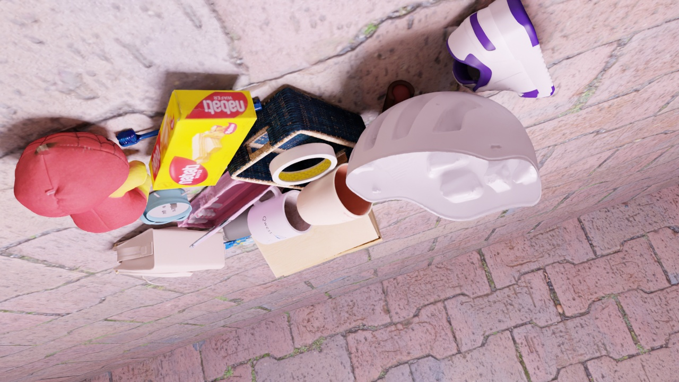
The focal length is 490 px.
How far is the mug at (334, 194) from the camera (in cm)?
76.7
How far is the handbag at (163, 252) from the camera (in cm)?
101.8
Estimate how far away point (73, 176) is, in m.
0.586
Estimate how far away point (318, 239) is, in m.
1.013
